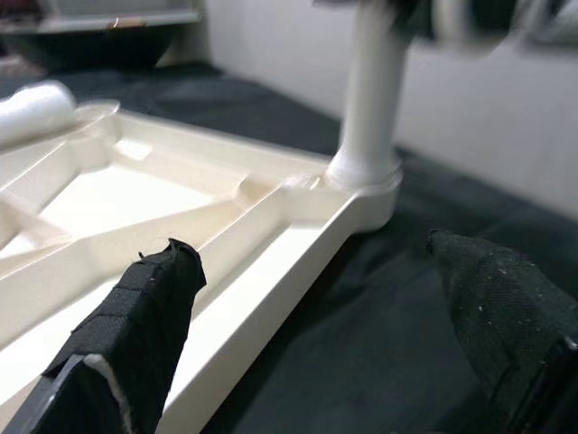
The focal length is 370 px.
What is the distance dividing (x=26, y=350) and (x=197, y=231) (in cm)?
11.0

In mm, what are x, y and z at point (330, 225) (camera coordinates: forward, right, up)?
(232, 23, -5)

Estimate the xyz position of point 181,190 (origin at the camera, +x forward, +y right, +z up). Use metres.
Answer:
(0.336, -0.102, 0.024)

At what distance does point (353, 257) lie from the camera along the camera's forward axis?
0.25 m

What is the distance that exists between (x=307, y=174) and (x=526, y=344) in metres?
0.25

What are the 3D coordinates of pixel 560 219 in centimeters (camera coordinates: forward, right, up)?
(29.3, 21.1, -0.1)

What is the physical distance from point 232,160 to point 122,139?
151 mm

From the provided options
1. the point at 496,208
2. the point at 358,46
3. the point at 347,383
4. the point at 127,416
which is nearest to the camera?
the point at 127,416

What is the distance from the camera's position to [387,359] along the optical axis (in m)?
0.18

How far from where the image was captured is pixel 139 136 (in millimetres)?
402

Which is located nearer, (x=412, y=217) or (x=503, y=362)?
(x=503, y=362)

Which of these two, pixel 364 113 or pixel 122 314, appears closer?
pixel 122 314

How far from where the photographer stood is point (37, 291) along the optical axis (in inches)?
7.87

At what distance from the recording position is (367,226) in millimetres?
278

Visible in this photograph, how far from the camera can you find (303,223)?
284mm

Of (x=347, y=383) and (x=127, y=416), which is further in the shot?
(x=347, y=383)

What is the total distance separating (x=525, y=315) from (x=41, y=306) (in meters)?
0.23

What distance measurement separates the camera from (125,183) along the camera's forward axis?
35.0 centimetres

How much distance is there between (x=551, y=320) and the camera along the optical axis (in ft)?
0.20

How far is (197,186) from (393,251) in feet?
0.59

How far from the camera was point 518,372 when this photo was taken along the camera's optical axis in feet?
0.22

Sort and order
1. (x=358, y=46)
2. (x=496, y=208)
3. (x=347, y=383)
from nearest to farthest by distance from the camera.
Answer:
(x=347, y=383) < (x=358, y=46) < (x=496, y=208)

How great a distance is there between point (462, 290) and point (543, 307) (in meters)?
0.02
